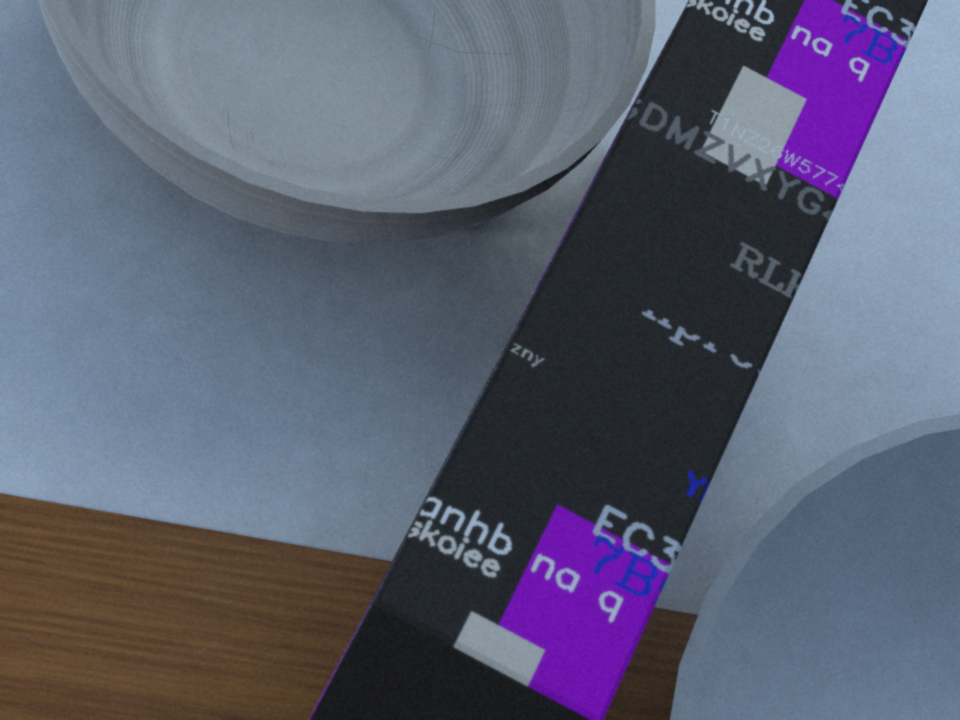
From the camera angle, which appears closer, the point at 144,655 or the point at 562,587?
the point at 562,587

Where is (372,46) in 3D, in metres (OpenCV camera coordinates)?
(-0.023, -0.066, 0.597)

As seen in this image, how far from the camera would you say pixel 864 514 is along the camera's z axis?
0.538 metres

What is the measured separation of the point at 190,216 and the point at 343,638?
0.095m

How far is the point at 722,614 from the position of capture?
50.8 centimetres

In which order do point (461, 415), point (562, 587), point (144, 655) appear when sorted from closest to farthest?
1. point (562, 587)
2. point (144, 655)
3. point (461, 415)

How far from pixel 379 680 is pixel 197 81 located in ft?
0.585

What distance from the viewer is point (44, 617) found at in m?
0.513

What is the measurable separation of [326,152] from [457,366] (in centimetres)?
5.3

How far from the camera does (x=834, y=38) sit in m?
0.511

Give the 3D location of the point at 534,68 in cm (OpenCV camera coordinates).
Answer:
(1.1, -6.1, 59.2)

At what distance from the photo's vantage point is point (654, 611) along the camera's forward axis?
1.800ft

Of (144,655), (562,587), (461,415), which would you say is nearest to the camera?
(562,587)

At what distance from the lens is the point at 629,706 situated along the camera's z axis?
53.6cm

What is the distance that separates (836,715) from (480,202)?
0.118 meters

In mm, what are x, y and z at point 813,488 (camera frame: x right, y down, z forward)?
(61, 24, 523)

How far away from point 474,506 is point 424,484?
11.1 cm

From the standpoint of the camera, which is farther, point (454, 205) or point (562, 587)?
point (454, 205)

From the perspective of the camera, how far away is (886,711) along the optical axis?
0.545 metres

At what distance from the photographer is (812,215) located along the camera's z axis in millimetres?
488

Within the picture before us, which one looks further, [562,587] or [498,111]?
[498,111]

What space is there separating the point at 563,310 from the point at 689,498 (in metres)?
0.038

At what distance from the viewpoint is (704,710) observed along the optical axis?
1.662ft
